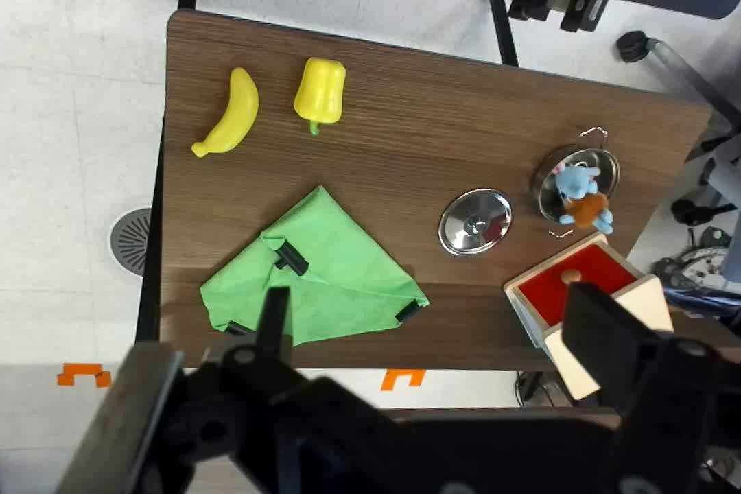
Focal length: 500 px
If a cloth were dragged sideways across the view toward the right, which would be the final one it met, the metal lid or the yellow pepper at [321, 90]? the metal lid
Answer true or false: the metal lid is to the right of the yellow pepper at [321, 90]. true
Which side should I shove the yellow banana from, right or left, so it slides out of the frame across the closer side edge? right
